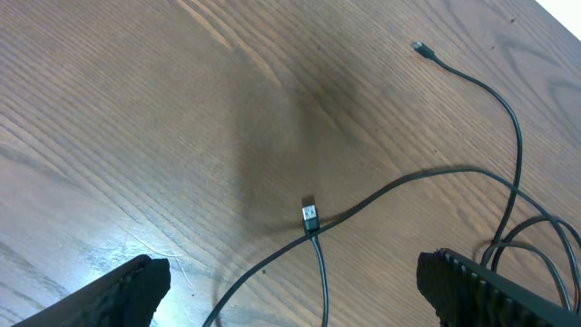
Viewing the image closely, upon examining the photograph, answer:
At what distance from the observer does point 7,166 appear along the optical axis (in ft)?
0.761

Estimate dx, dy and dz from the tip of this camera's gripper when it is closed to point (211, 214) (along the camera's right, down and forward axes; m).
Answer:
(-0.072, 0.012, 0.170)

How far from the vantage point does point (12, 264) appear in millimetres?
224

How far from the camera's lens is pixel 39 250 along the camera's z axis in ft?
0.753

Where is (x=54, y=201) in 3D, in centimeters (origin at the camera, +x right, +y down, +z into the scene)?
(-19.3, 3.0, 23.7)

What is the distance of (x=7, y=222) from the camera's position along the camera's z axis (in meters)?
0.227

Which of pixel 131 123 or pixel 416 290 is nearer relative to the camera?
pixel 131 123

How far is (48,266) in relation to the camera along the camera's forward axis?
22.9 cm

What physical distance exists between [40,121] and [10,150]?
0.101ft

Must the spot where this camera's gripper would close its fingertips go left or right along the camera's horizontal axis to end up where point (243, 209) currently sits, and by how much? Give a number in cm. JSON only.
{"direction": "left", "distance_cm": 4.4}

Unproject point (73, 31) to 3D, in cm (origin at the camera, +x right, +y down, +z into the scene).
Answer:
(-19.4, -11.7, 25.8)

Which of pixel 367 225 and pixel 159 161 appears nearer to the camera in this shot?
pixel 159 161

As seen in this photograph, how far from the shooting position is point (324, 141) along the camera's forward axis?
0.303 metres

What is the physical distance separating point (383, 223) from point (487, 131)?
0.185 metres

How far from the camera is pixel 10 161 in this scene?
23.3cm

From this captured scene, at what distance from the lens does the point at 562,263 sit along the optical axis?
35.8 cm

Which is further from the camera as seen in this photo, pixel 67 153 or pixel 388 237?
pixel 388 237

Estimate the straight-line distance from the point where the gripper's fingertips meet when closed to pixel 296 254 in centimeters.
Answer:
19.1

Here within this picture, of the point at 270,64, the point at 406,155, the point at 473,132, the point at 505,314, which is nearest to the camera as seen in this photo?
the point at 505,314

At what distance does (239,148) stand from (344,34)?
0.176 m

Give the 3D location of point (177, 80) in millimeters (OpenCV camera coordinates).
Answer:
(-108, -78, 274)

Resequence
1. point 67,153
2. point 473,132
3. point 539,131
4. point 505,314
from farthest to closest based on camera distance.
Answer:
point 539,131 > point 473,132 > point 67,153 > point 505,314

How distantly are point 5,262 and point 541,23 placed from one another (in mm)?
661

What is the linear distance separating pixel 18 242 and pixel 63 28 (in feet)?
0.600

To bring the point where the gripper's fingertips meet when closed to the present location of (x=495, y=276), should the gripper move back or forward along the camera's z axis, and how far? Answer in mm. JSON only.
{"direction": "back", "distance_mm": 25}

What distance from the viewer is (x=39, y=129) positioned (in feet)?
0.790

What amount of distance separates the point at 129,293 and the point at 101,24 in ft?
0.911
